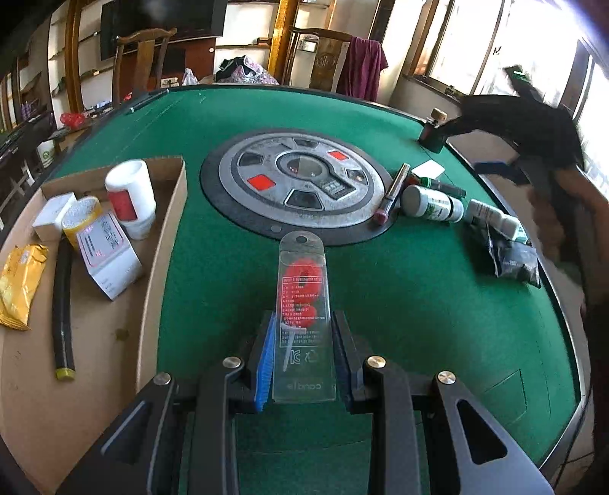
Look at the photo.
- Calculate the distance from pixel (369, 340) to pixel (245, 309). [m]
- About 0.085 metres.
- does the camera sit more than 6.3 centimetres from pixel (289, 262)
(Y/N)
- Y.
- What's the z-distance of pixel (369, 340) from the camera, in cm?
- About 14.6 centimetres.
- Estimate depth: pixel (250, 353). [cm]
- About 8.3 centimetres.
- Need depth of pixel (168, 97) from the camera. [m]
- About 0.394 metres.
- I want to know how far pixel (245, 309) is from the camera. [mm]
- About 145 millimetres.
